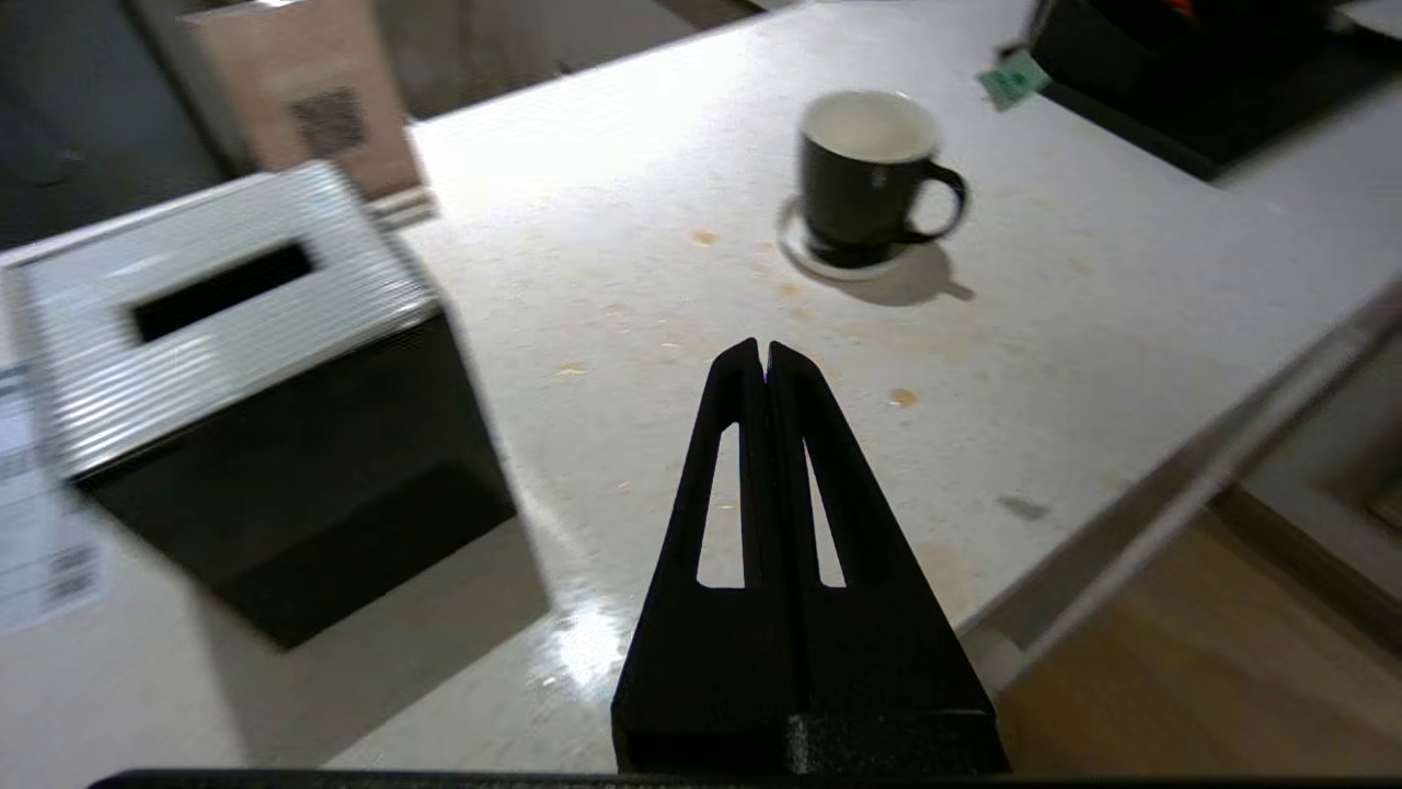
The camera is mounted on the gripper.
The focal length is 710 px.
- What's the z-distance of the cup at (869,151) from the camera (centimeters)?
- Its depth is about 46.6 centimeters.
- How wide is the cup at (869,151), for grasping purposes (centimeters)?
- I'd put it at 10.2 centimeters.
